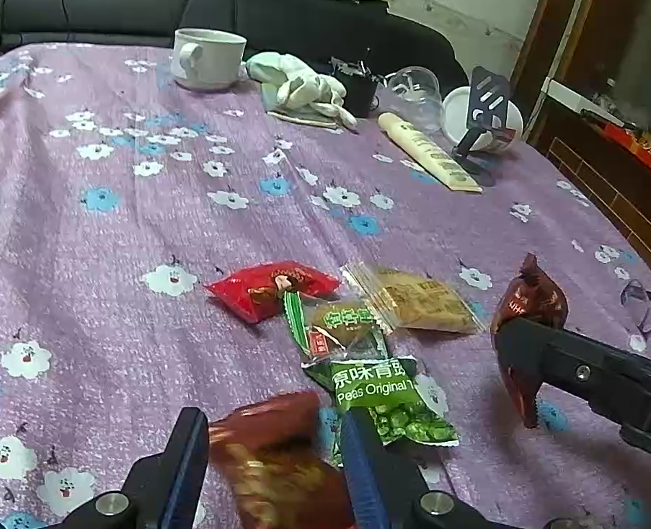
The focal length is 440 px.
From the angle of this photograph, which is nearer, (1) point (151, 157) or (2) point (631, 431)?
(2) point (631, 431)

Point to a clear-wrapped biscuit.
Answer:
(421, 300)

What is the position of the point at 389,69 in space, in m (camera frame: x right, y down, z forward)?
(0.244, -0.703, 1.490)

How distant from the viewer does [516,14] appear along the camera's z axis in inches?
64.58

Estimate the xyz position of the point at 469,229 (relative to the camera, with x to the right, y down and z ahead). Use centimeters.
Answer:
(12.5, -3.1, 37.0)

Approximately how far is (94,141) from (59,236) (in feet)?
0.417

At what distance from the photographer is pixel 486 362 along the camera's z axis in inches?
9.51

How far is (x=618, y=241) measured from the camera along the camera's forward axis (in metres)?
0.473

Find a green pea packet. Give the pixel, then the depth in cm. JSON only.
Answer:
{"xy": [378, 398], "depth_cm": 16.6}

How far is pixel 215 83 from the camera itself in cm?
47.9

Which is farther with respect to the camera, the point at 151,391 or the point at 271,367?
the point at 271,367

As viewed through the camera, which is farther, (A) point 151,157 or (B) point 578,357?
(A) point 151,157

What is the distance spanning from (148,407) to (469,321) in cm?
18.8

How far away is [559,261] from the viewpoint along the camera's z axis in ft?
1.247

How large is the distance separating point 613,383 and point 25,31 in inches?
65.05

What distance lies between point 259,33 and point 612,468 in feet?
4.847

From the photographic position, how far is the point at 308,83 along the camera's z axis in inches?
18.08

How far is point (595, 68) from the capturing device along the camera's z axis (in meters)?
1.247

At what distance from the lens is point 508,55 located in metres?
1.747

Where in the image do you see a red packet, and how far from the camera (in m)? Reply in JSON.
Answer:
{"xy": [269, 287], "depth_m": 0.213}
